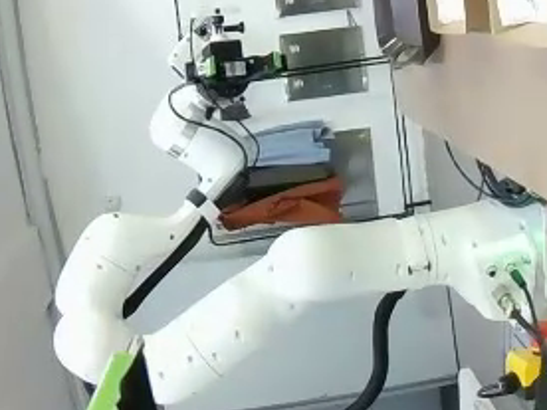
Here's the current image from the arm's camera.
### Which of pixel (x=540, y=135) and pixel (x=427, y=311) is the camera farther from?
pixel (x=427, y=311)

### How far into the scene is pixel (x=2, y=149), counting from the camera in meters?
3.94 m

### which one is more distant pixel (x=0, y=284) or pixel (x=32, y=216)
pixel (x=32, y=216)

